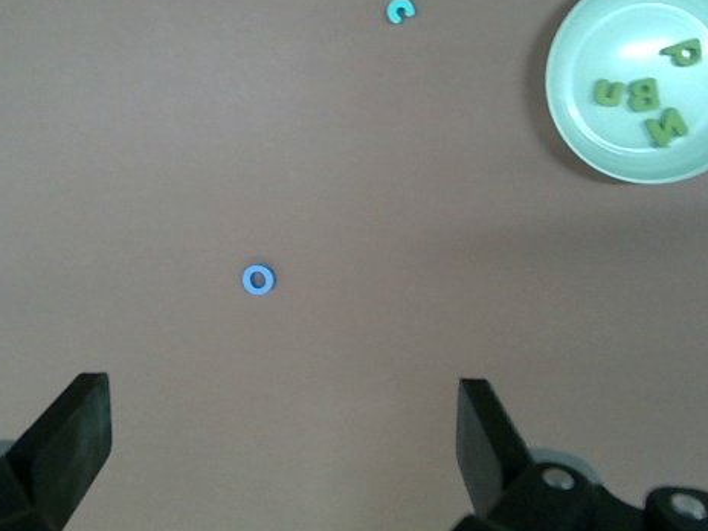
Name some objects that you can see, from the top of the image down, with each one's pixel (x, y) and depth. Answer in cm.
green letter: [684, 54]; 55.3 cm
green letter: [606, 93]; 56.2 cm
green letter: [644, 95]; 55.8 cm
green letter: [670, 125]; 55.9 cm

